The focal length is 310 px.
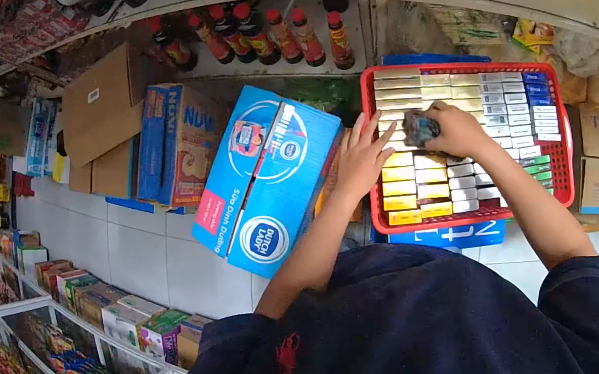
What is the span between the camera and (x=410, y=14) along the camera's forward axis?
2.078 ft

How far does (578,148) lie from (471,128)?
542 millimetres

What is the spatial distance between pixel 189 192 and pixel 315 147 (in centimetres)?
33.1

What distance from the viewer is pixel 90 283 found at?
151.5cm

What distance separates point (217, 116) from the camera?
921 mm

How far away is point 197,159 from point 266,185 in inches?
7.63

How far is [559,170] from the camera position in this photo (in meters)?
0.453

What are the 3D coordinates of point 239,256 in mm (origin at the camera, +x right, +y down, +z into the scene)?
(-146, 166, 724)

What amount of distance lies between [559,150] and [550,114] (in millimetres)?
82

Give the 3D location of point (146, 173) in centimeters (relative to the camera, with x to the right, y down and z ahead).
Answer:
(-38.4, -2.5, 71.2)

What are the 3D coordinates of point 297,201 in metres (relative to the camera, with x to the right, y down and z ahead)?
(-0.004, 0.032, 0.710)

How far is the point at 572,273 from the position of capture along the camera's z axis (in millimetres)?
198

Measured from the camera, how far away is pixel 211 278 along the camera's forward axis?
55.61 inches

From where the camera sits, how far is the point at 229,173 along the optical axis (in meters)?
0.737

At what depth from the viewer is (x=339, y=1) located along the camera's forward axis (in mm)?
730

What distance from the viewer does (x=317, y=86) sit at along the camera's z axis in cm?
82.9
